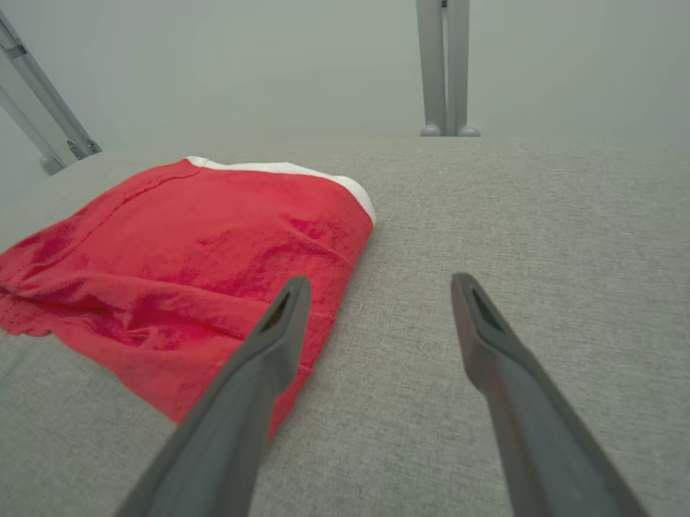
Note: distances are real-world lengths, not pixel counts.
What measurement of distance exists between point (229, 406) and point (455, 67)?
0.622m

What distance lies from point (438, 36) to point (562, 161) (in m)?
0.370

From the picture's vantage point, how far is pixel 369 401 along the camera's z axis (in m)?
0.171

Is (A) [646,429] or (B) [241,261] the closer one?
(A) [646,429]

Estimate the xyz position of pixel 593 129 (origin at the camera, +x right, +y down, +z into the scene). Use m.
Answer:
(0.393, -0.204, 0.529)

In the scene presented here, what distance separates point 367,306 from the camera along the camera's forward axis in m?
0.209

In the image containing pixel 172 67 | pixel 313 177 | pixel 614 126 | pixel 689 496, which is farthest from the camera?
pixel 172 67

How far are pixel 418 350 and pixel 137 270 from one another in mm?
149

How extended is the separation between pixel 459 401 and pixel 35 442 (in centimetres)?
23.7

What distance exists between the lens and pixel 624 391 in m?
0.147

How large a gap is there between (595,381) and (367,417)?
0.105m

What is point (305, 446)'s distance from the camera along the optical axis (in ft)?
0.541

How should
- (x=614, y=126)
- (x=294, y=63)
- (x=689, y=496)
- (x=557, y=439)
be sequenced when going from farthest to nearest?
(x=294, y=63) → (x=614, y=126) → (x=689, y=496) → (x=557, y=439)

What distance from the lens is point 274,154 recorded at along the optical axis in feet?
1.284

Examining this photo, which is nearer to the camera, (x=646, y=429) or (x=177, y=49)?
(x=646, y=429)

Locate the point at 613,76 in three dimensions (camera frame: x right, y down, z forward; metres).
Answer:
(0.382, -0.260, 0.470)

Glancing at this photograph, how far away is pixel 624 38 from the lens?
43.6 cm

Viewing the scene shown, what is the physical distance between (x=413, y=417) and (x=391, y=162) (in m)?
0.232

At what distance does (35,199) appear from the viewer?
1.539ft

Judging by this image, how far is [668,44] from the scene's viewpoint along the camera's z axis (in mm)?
420

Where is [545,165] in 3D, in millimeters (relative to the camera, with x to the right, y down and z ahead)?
(164, -76, 279)

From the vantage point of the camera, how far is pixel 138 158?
1.575 ft

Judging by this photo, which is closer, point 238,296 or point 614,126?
point 238,296
